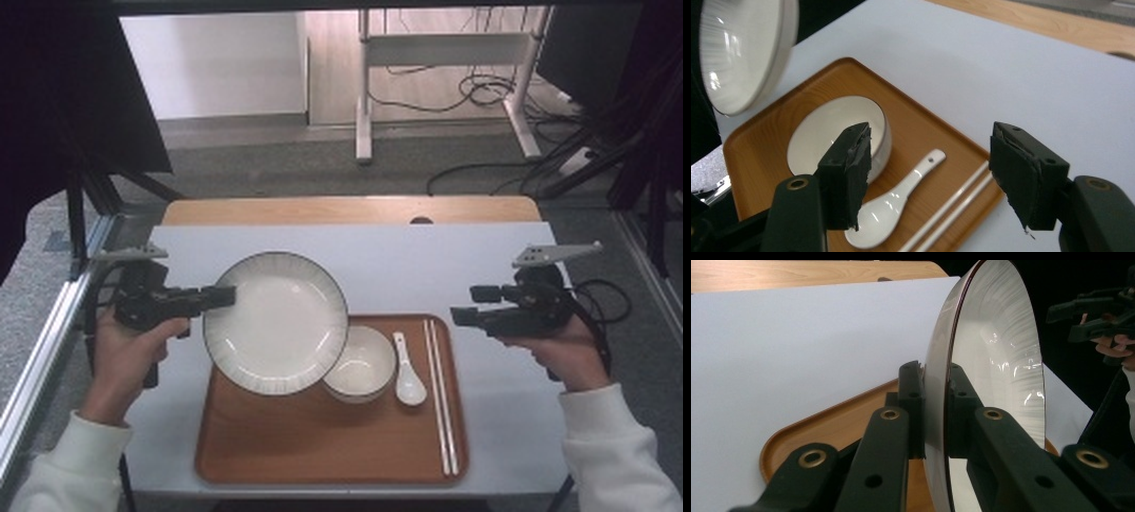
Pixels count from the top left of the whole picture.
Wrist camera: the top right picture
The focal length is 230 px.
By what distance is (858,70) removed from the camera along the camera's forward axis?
0.42 m

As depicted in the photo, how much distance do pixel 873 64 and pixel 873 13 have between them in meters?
0.20

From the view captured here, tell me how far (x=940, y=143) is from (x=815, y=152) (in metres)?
0.15

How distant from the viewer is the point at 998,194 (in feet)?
0.76

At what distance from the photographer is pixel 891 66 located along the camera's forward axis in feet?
1.34

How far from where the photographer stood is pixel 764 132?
38.1cm

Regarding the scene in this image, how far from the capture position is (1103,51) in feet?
1.12

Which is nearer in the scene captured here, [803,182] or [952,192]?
[803,182]

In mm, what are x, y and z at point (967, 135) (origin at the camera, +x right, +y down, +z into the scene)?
(68, 12, 288)

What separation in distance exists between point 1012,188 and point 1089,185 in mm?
26

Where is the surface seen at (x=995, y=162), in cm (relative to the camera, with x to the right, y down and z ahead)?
(3.6, 1.6, 10.1)

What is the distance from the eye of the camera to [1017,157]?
0.08 metres

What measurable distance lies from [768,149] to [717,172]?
4.225 ft

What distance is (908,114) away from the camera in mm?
328

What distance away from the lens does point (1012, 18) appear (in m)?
0.44

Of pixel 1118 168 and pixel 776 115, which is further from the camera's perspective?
pixel 776 115

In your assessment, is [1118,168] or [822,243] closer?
[822,243]
